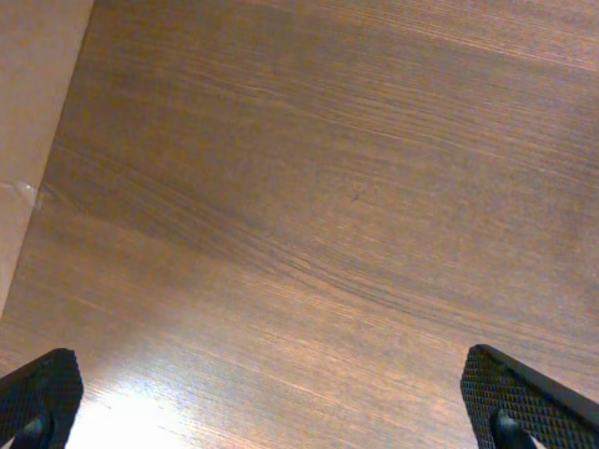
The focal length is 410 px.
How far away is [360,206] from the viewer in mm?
414

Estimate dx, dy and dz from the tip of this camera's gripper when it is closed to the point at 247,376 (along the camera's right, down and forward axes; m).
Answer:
(-0.048, 0.124, 0.325)

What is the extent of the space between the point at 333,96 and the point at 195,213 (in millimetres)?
192

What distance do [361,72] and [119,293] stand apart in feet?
1.17

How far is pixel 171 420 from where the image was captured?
1.407 ft

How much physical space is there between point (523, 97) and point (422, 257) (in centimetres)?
18.0

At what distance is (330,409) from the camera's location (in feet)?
1.34

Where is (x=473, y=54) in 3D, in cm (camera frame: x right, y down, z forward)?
(17.0, -16.7, 40.7)

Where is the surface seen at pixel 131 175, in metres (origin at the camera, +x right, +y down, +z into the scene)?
(-0.191, -0.056, 0.449)

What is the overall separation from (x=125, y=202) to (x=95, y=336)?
0.16 m

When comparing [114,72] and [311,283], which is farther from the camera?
[114,72]

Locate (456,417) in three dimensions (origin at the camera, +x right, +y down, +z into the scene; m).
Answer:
(0.149, 0.184, 0.392)

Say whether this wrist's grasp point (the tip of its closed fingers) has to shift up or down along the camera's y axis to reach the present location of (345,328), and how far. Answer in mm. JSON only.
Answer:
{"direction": "down", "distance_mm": 70}

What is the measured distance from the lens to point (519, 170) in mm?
396

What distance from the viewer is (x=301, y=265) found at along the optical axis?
16.47 inches

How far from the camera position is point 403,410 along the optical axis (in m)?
0.40

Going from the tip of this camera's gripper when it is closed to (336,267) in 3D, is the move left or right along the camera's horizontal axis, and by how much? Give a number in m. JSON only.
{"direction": "right", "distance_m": 0.043}

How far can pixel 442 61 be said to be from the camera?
1.347ft

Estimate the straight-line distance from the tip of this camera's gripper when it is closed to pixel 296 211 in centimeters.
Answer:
33.0

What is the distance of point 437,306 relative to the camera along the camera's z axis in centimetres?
39.9

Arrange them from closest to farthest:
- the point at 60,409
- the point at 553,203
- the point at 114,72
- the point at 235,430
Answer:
the point at 60,409 < the point at 553,203 < the point at 235,430 < the point at 114,72

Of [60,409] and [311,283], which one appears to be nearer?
[60,409]

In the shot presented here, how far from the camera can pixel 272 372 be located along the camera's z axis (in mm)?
417

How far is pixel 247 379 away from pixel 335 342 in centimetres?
10.0

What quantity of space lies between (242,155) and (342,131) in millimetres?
108

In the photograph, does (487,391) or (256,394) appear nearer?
(487,391)

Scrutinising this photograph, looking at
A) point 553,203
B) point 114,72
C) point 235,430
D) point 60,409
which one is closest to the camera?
point 60,409
